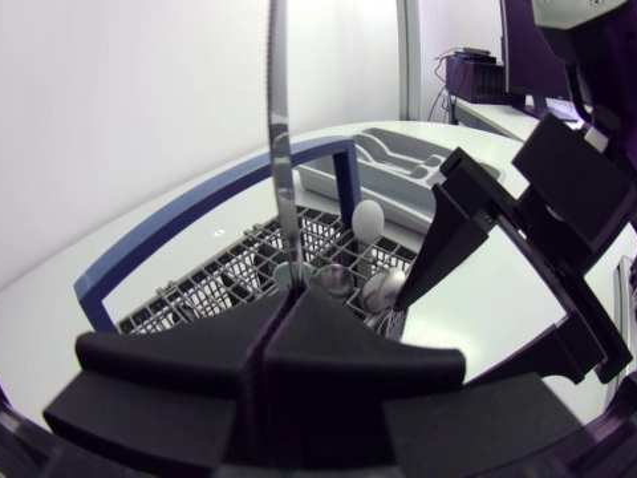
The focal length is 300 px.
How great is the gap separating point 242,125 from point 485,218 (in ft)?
2.416

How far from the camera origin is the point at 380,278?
0.671ft

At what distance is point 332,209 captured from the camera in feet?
1.717

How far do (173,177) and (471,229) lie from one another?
689 millimetres

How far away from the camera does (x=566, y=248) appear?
0.100 meters

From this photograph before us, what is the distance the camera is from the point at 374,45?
101.4cm

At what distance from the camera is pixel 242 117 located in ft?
2.448

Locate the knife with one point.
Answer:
[278,146]

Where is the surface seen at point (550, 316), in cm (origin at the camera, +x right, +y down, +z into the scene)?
(29.3, 10.4, 28.9)

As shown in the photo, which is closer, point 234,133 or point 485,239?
point 485,239

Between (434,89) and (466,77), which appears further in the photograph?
(434,89)

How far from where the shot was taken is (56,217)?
0.464m

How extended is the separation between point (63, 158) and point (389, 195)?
0.665m

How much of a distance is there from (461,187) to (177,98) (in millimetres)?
665

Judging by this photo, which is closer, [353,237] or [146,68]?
[353,237]

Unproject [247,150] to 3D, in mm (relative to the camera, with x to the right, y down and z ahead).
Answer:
(-199, -246, 802)

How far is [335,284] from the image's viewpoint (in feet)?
0.634

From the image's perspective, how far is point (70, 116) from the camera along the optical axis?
0.414m
